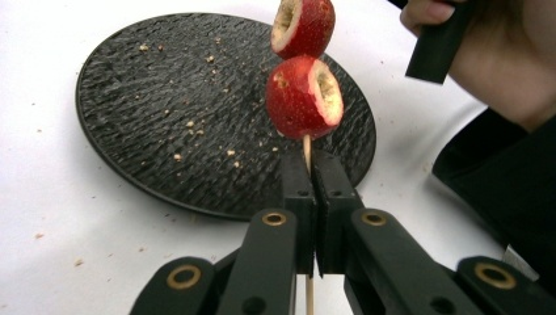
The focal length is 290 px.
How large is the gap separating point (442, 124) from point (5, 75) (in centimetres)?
36.8

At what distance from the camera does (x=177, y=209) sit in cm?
16.4

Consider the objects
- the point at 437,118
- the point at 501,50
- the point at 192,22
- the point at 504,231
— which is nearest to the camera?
the point at 501,50

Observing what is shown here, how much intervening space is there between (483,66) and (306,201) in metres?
0.16

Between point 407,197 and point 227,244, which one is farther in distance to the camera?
point 407,197

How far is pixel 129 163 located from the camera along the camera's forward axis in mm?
149

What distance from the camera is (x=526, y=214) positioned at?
0.583 feet

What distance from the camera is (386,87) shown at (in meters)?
0.31

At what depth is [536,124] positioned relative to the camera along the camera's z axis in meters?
0.16

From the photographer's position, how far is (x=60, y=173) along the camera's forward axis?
0.519 feet

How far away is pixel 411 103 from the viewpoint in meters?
0.30

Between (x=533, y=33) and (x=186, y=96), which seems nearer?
(x=533, y=33)

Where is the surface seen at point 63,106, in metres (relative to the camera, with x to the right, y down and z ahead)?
(-0.141, -0.033, 0.185)

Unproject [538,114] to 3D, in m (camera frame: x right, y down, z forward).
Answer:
(0.143, -0.024, 0.156)

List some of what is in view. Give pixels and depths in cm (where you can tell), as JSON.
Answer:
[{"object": "red hollowed fruit", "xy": [303, 97], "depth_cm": 8.3}, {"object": "thin wooden skewer", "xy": [306, 147]}, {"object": "dark round plate", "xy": [164, 117], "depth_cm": 18.8}]

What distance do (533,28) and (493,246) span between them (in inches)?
5.93

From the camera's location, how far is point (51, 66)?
0.20 metres

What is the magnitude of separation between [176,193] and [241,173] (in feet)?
0.14
